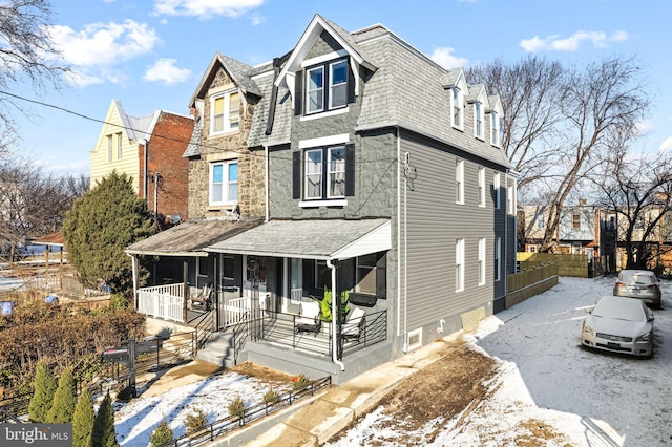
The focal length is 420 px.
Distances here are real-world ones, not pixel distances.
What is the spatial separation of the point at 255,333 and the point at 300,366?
280 cm

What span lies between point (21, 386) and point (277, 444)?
824 centimetres

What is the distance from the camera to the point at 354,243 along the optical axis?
1169cm

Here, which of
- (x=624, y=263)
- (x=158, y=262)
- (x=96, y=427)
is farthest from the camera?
(x=624, y=263)

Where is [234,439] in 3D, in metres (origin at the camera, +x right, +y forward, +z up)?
(-1.95, 8.02, -4.16)

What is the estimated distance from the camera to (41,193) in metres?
52.7

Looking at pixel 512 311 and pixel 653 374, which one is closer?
pixel 653 374

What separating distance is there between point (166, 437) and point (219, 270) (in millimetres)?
10198

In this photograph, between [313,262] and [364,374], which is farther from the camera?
[313,262]

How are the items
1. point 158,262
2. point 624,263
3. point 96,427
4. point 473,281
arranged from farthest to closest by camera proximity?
1. point 624,263
2. point 158,262
3. point 473,281
4. point 96,427

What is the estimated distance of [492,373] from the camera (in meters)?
11.9

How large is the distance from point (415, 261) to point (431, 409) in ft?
17.7

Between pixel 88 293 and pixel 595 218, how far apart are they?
4298 centimetres

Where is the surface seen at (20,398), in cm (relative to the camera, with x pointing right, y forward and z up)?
(-782, 1030, -433)

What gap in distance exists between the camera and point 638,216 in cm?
3516

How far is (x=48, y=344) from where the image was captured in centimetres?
1290

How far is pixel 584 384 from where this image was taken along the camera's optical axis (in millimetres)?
10781

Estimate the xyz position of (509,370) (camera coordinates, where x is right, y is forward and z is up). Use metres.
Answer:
(5.01, 11.99, -4.25)

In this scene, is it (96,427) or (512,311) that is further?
(512,311)

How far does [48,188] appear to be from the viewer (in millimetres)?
55156

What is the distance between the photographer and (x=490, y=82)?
40.8 meters

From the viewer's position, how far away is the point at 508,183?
23922 millimetres

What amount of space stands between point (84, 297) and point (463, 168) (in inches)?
766
